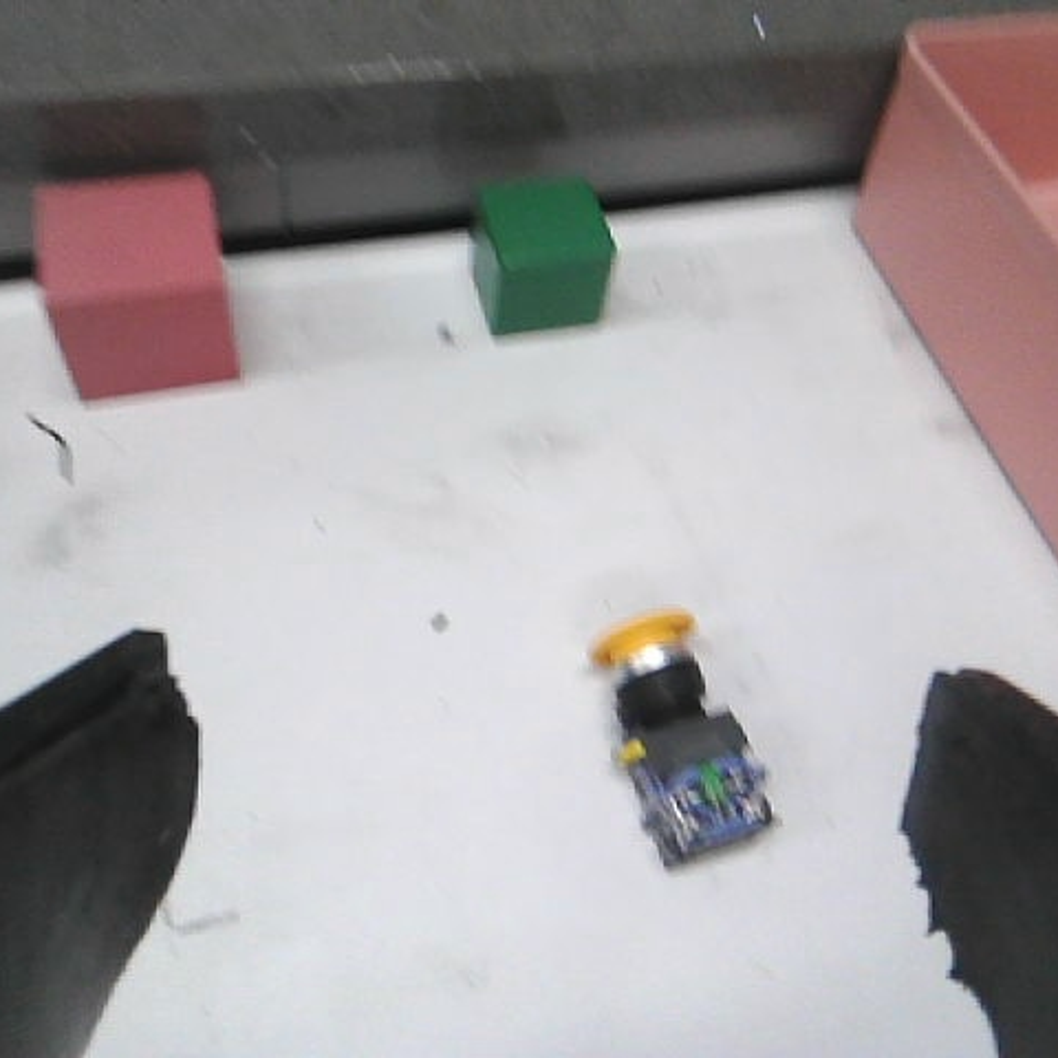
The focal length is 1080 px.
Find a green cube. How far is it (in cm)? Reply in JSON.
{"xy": [543, 243], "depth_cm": 42.6}
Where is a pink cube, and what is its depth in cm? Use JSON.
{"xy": [131, 281], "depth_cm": 37.5}
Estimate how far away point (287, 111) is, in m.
0.41
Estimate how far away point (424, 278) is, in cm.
47.1
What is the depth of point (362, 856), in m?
0.33
